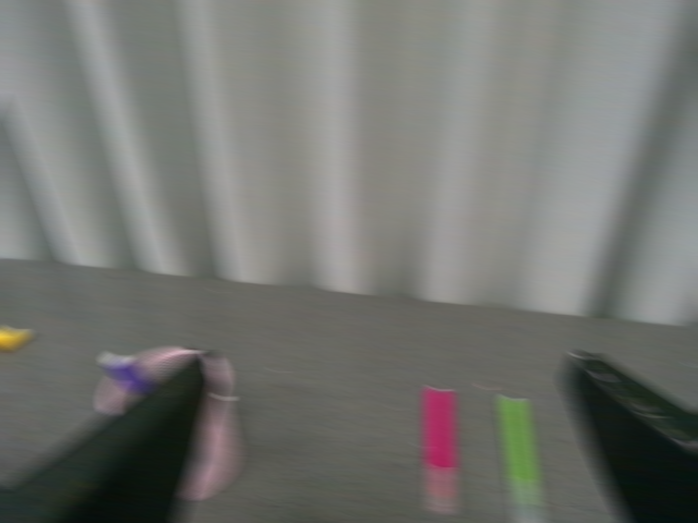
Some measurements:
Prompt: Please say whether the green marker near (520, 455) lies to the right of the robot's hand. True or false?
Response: true

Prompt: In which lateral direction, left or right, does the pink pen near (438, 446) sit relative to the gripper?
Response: right

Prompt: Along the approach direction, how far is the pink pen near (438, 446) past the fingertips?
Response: 7.5 inches

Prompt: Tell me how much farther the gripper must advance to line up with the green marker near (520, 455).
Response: 7.0 inches

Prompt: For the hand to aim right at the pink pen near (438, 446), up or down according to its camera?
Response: down

